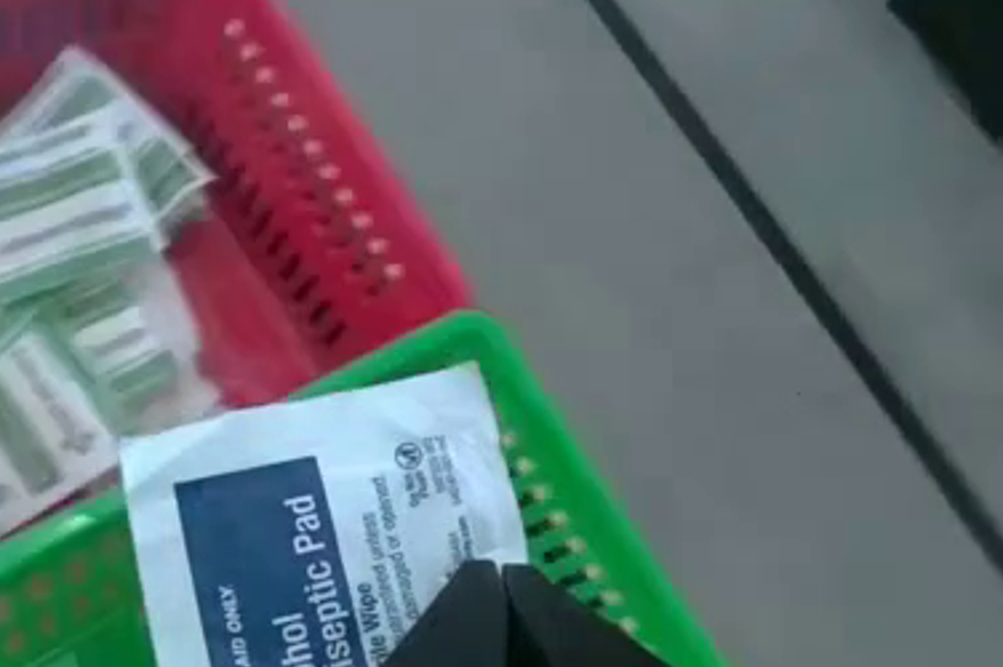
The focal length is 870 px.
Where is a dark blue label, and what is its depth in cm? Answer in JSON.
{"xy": [284, 641], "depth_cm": 10.8}
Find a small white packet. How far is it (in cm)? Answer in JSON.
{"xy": [318, 502], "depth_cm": 11.2}
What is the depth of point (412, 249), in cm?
19.6
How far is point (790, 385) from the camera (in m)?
1.582
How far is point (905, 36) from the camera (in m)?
2.169
